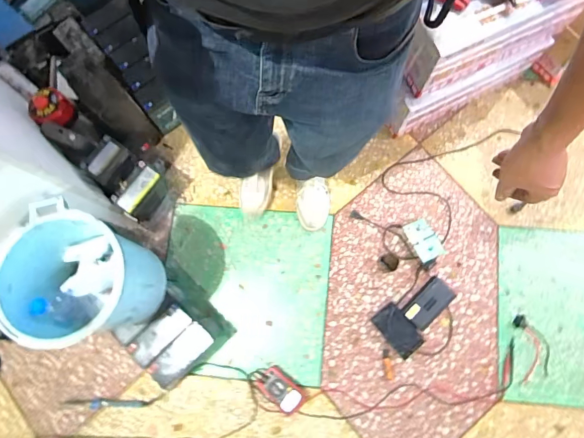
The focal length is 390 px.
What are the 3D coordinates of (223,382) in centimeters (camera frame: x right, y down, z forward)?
(-20.5, 49.3, 118.9)

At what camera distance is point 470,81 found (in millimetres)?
1141

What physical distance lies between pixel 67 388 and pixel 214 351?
0.48 m

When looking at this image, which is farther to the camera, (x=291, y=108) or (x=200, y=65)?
(x=291, y=108)

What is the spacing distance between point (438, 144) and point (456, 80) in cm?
23.8

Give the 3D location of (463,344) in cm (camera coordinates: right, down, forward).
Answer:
(50.9, 37.2, 117.0)

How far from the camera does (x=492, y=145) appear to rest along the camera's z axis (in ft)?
4.15

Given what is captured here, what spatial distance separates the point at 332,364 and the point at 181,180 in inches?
29.55

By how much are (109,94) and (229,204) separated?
0.46 meters

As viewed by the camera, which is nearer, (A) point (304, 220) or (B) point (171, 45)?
(B) point (171, 45)

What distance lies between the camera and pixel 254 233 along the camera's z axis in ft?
4.06

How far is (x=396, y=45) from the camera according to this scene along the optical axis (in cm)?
47.5

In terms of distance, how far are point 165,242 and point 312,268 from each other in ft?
1.58

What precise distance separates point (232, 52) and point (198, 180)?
85.3 cm

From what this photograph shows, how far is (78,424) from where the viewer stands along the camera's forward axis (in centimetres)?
120.0

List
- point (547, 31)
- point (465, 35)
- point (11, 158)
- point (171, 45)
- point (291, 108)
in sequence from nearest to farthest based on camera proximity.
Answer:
point (171, 45)
point (291, 108)
point (11, 158)
point (465, 35)
point (547, 31)

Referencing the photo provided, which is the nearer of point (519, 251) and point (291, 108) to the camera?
point (291, 108)

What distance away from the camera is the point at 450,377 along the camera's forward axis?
3.798 ft

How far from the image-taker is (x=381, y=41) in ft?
1.51

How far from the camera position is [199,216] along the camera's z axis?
1279mm

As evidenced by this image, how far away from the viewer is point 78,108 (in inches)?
44.69

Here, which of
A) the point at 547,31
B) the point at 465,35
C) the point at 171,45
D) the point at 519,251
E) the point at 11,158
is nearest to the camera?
the point at 171,45

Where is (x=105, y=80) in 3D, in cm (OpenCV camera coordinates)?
(-49.8, -37.1, 105.4)
